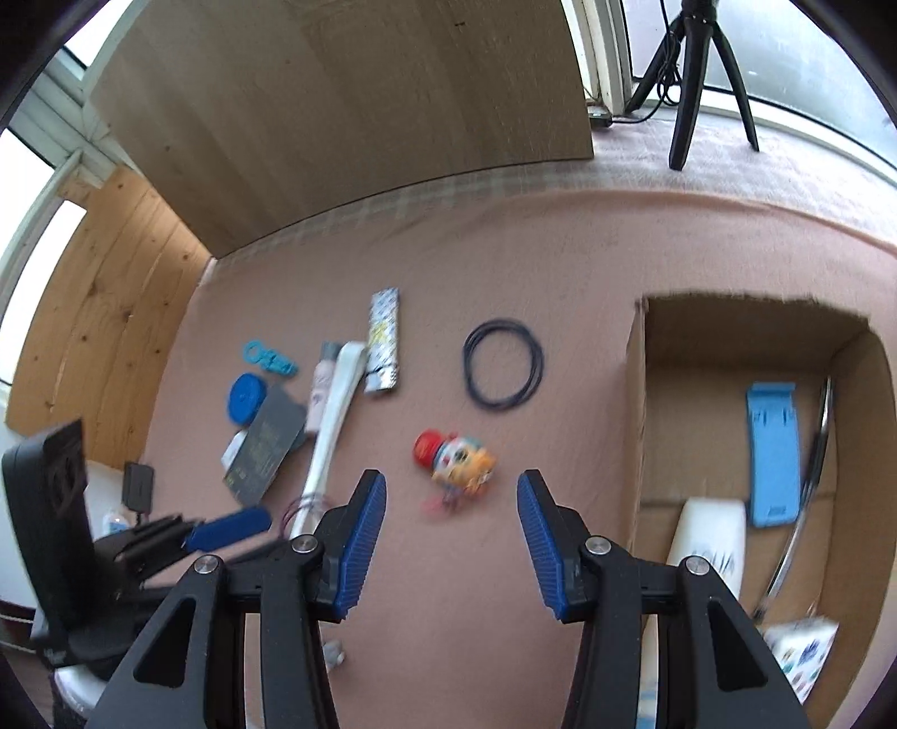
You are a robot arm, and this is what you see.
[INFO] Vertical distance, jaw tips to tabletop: 7.0 centimeters
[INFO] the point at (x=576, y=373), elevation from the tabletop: 0.0 centimeters
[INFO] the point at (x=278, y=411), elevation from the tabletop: 2.0 centimeters
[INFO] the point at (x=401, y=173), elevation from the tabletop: 1.5 centimeters
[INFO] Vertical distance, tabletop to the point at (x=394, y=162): 2.9 centimeters
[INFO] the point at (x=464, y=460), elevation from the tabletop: 1.7 centimeters
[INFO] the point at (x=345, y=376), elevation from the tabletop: 1.9 centimeters
